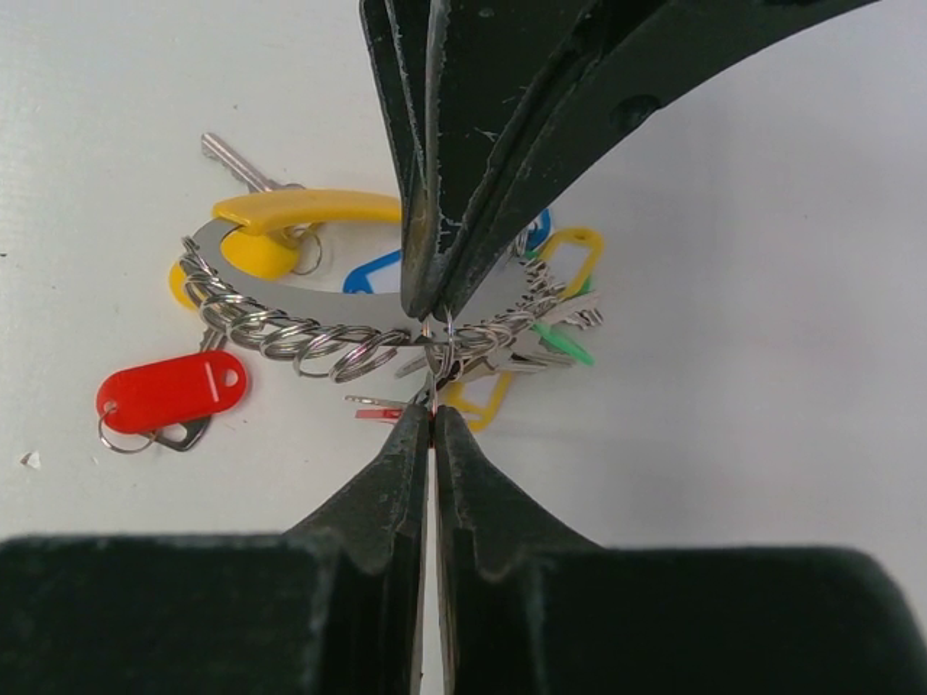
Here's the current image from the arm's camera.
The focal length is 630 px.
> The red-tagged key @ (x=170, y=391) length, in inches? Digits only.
1.9
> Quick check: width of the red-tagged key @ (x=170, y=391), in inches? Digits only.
0.8
